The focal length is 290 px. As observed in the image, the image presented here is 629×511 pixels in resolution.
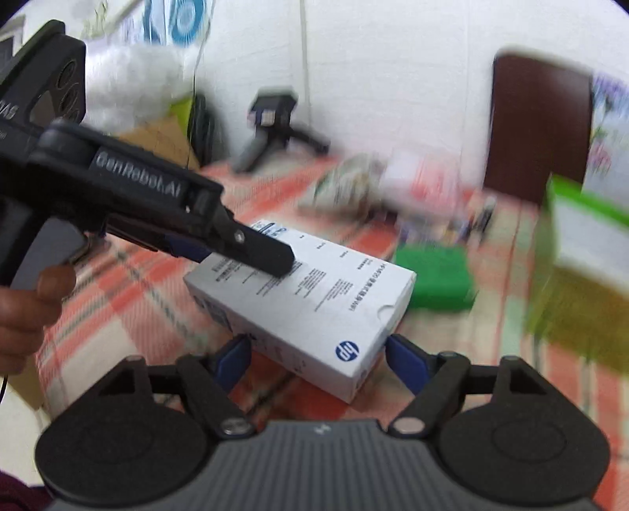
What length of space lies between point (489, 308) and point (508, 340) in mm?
33

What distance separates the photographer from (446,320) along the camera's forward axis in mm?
188

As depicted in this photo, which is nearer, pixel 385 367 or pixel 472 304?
pixel 385 367

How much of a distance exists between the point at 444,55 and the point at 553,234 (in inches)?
14.56

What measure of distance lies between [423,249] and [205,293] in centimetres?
16.6

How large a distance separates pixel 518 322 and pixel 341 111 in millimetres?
495

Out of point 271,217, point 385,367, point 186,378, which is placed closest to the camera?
point 186,378

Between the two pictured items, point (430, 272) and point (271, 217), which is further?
point (271, 217)

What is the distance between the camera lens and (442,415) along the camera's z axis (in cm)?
6.2

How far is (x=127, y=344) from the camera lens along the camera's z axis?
0.18 metres

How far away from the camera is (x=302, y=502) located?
3.6 cm

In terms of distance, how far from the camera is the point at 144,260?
0.26 metres

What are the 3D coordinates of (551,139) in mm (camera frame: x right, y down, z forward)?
(340, -197, 301)

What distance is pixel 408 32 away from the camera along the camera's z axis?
1.160 ft

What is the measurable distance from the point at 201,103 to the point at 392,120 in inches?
19.60

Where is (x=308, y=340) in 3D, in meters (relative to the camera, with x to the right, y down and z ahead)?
(-0.006, 0.028, 0.119)

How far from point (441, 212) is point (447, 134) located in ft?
0.81

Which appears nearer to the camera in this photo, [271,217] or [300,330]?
[300,330]

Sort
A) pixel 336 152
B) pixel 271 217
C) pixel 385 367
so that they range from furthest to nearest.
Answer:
pixel 336 152
pixel 271 217
pixel 385 367

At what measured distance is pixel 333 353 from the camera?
11.5 cm

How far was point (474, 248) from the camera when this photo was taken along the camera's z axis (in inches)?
10.25

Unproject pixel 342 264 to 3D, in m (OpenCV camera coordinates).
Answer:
(0.010, -0.004, 0.149)

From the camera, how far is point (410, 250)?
0.741ft
